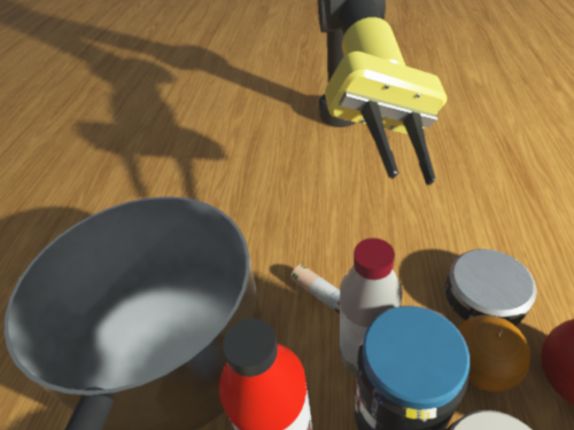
Q: Farther one, the bottle at pixel (x=366, y=295) or the can at pixel (x=489, y=286)? Reply in plain English.
A: Between the bottle at pixel (x=366, y=295) and the can at pixel (x=489, y=286), the more distant from the lens is the can.
Q: Work out how far the pot at pixel (x=131, y=323) is from the camera's viewpoint. Reply in plain English.
A: The camera is separated from the pot at pixel (x=131, y=323) by 46.2cm.
Q: Along the viewing direction, how far away is pixel (x=406, y=37)? Reply in plain English.
A: Seen from the camera, pixel (x=406, y=37) lies at a depth of 92.2cm.
Q: How far into the scene is the jar at pixel (x=409, y=381), counting from the camera? Reply in plain English.
A: From the lens, the jar at pixel (x=409, y=381) is about 26.8cm away.
Q: What's farther from the viewpoint: pixel (x=404, y=397) or pixel (x=373, y=44)? Reply in plain English.
A: Of pixel (x=404, y=397) and pixel (x=373, y=44), the one with the larger depth is pixel (x=373, y=44).
Q: Is pixel (x=504, y=109) less than 200cm away from where the picture was taken? Answer yes or no.
A: Yes.
